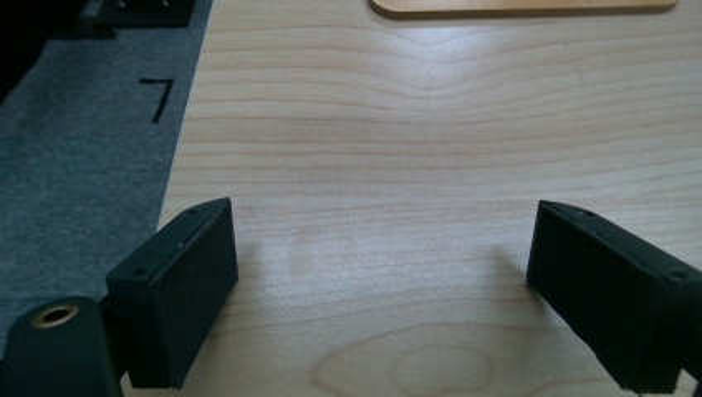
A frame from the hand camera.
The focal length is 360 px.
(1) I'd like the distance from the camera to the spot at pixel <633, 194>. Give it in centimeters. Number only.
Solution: 11.3
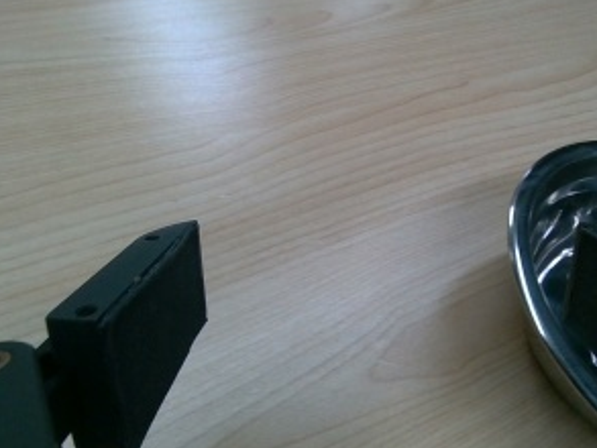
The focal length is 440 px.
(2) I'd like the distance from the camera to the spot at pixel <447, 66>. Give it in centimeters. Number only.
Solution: 27.2
